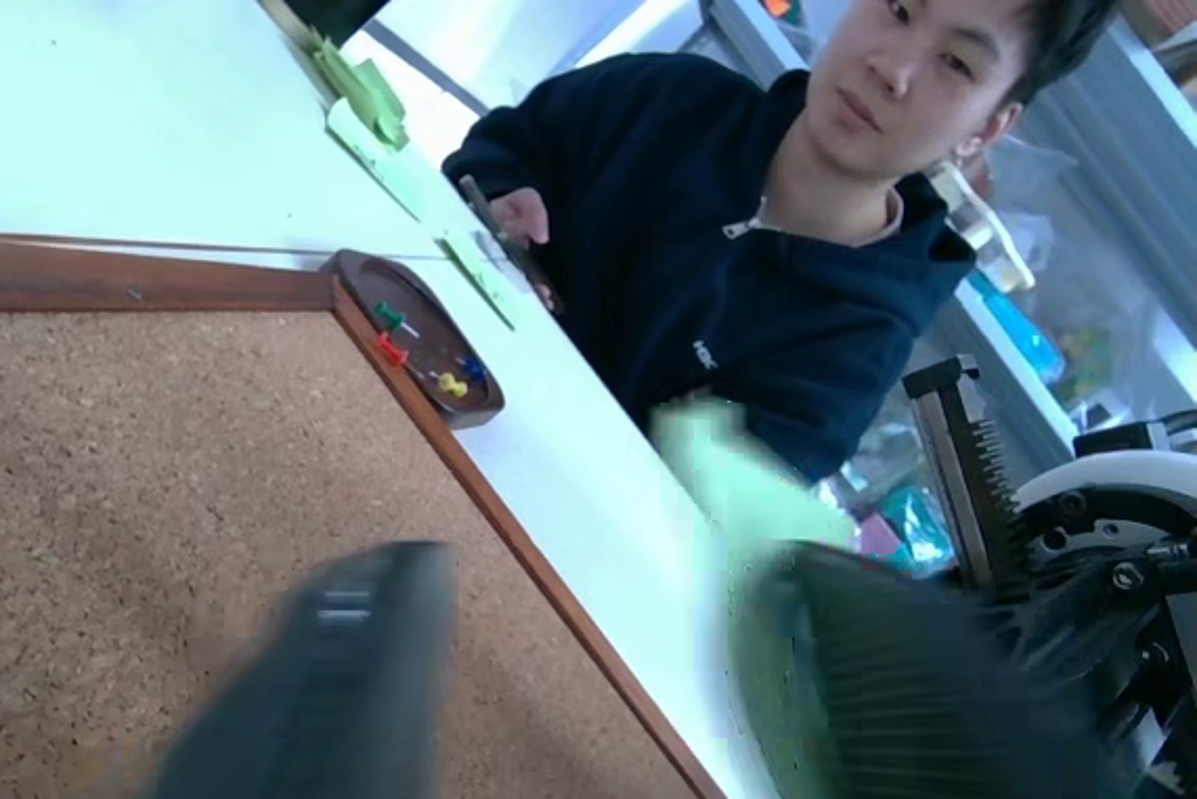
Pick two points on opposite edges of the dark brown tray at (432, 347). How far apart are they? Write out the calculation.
Actual span ≈ 9.6 cm
Endpoints: (355, 252), (489, 418)
Span in pixels = √((489 - 355)² + (418 - 252)²) = 213 px
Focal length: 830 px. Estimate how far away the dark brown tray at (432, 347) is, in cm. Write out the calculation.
Distance from the camera = focal length · actual span / span in pixels = 830 · 9.6 / 213 = 37.4 cm
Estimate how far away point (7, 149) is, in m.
0.23
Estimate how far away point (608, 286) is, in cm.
86.6
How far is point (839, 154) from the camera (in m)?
0.72
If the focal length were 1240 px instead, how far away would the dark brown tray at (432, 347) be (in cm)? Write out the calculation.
Distance from the camera = focal length · actual span / span in pixels = 1240 · 9.6 / 213 = 55.9 cm
